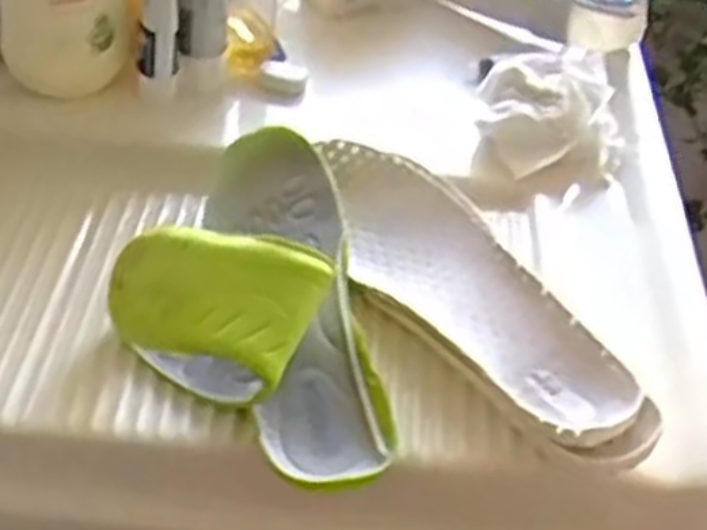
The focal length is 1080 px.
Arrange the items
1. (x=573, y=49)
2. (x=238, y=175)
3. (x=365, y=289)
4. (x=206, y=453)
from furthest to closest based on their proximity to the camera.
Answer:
(x=573, y=49), (x=238, y=175), (x=365, y=289), (x=206, y=453)

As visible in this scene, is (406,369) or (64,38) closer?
(406,369)

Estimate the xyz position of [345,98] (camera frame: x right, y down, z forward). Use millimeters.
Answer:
(-6, -126, 818)

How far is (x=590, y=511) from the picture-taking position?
1.599ft

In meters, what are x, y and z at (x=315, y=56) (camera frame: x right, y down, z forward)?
(-0.029, -0.159, 0.823)

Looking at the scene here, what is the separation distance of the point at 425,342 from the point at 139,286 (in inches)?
5.57

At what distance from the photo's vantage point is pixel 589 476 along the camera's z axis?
1.579ft

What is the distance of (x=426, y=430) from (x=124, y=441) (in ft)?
0.45

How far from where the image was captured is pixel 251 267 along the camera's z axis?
1.573 feet

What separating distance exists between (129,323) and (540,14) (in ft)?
1.30

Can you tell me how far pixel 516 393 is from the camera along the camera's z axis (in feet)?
1.63

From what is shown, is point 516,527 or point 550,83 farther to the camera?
point 550,83

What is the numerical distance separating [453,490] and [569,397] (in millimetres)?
67

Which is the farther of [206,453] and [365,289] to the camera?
[365,289]

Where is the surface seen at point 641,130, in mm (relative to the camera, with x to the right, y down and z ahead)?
(185, -87, 704)

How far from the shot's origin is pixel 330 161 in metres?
0.61

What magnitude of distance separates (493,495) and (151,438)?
0.16 m

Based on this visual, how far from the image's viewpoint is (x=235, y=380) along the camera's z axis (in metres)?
0.50

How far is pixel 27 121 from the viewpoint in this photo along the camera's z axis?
0.67 meters

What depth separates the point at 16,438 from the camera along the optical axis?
1.605 feet

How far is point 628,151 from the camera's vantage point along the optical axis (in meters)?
0.67

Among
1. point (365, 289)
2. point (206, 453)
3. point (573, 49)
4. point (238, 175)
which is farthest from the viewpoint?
point (573, 49)

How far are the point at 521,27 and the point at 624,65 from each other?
0.257ft
